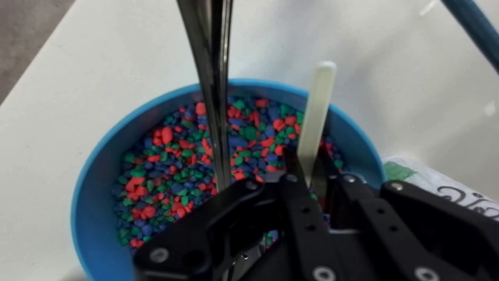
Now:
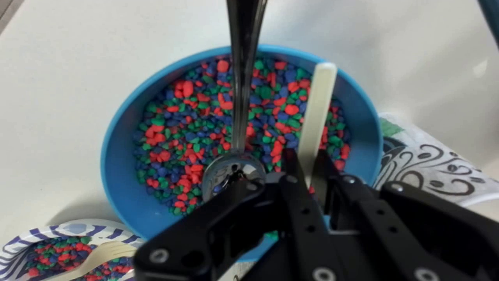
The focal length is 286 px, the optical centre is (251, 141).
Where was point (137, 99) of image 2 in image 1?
[108, 147]
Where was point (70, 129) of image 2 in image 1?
[57, 188]
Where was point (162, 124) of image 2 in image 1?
[143, 176]
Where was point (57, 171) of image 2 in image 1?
[43, 235]
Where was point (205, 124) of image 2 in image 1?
[193, 174]
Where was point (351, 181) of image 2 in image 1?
on the gripper
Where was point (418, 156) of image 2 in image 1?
hidden
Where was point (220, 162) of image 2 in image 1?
hidden
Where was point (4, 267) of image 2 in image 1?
out of view
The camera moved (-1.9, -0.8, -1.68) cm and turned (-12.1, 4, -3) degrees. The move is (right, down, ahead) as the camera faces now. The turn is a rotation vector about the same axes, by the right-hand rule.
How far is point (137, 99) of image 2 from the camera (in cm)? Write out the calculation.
Same point in image 1: (108, 147)
Lens distortion: small
Corrected for the turn = (108, 147) rotated by (12.1, -4, 3) degrees = (80, 76)
Parallax in x = 80 - 137 = -57 px
Pixels from centre = 80 - 251 = -171 px
Depth = (focal length * move right - pixels from centre * move ahead) / parallax = (286 * (-1.9) - (-171) * (-1.68)) / (-57) = (-543.4 - 287.28) / (-57) = -830.68 / (-57) = 14.6 cm
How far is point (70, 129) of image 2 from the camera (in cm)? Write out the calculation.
Same point in image 1: (57, 188)
Lens distortion: small
Corrected for the turn = (57, 188) rotated by (12.1, -4, 3) degrees = (28, 117)
Parallax in x = 28 - 70 = -42 px
Pixels from centre = 28 - 251 = -223 px
Depth = (focal length * move right - pixels from centre * move ahead) / parallax = (286 * (-1.9) - (-223) * (-1.68)) / (-42) = (-543.4 - 374.64) / (-42) = -918.04 / (-42) = 21.9 cm
